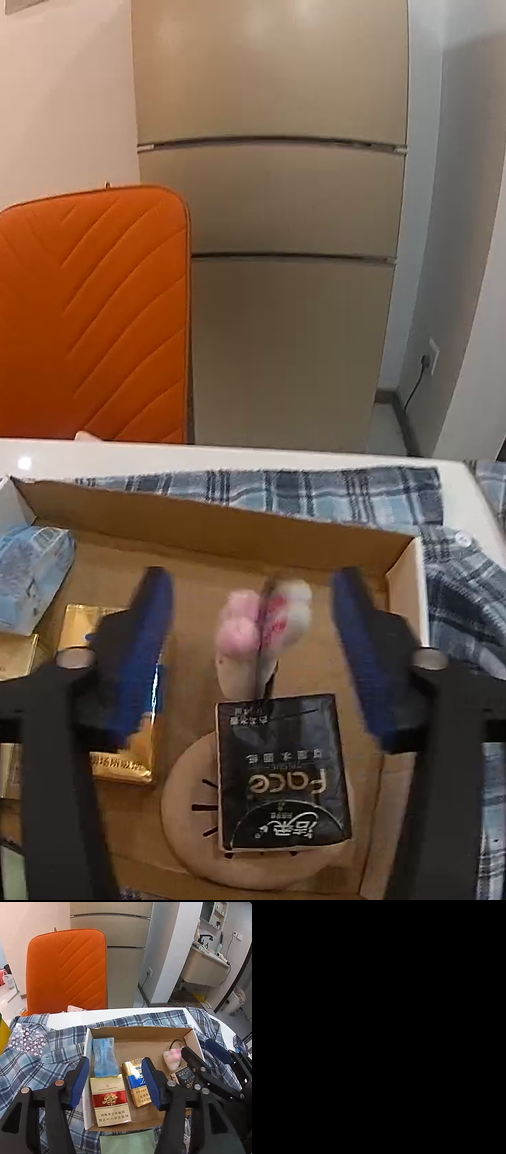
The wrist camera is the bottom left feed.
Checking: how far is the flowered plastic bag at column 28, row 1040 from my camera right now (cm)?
In this image, the depth of the flowered plastic bag at column 28, row 1040 is roughly 22.2 centimetres.

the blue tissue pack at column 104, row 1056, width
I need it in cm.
The blue tissue pack at column 104, row 1056 has a width of 3.7 centimetres.

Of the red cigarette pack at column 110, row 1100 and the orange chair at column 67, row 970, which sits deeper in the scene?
Given the red cigarette pack at column 110, row 1100 and the orange chair at column 67, row 970, the farther one from the lens is the orange chair.

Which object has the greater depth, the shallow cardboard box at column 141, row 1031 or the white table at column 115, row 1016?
Looking at the shallow cardboard box at column 141, row 1031 and the white table at column 115, row 1016, the one further back is the white table.

